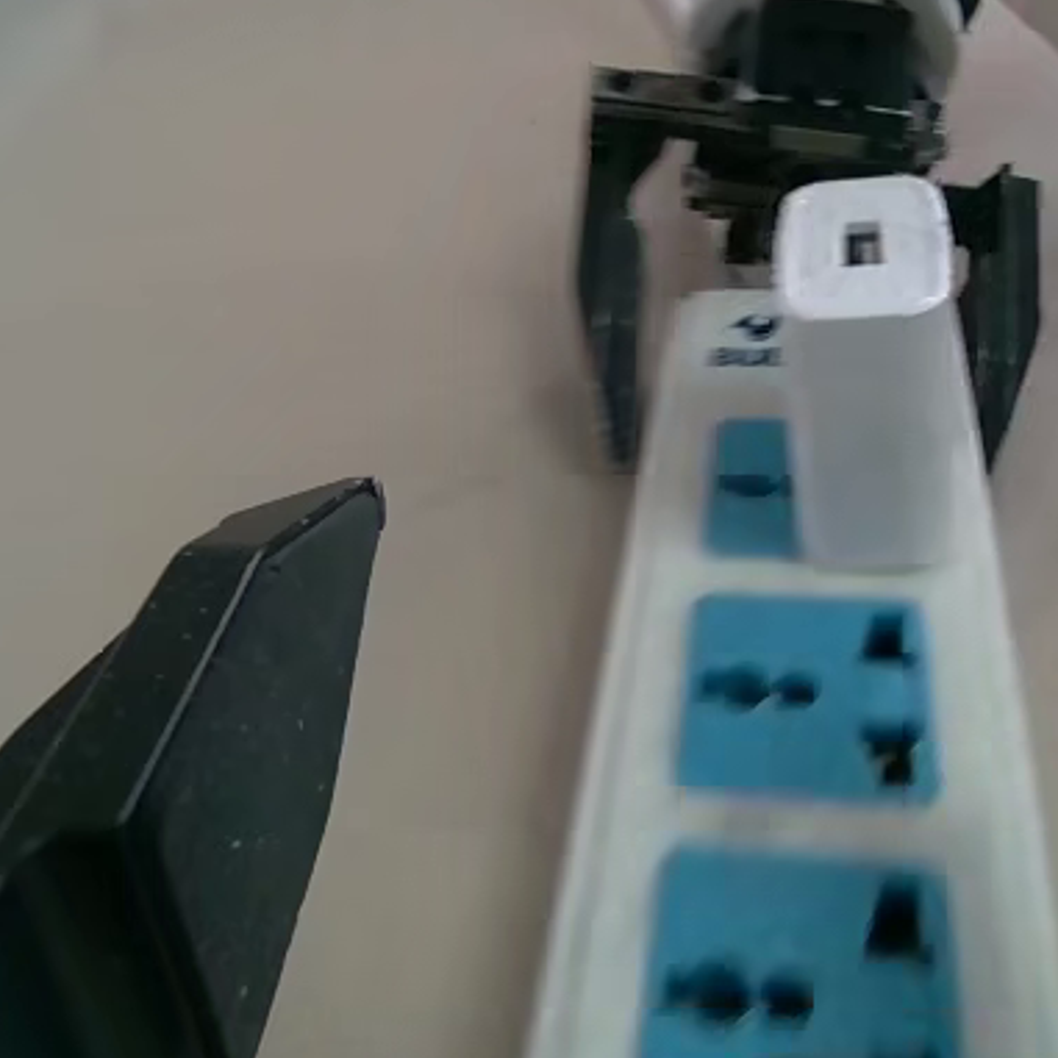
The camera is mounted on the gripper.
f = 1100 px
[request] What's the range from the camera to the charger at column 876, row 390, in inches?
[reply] 5.9 in.
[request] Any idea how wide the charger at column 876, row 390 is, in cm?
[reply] 2.4 cm.
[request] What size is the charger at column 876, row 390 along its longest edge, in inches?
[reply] 2.3 in.
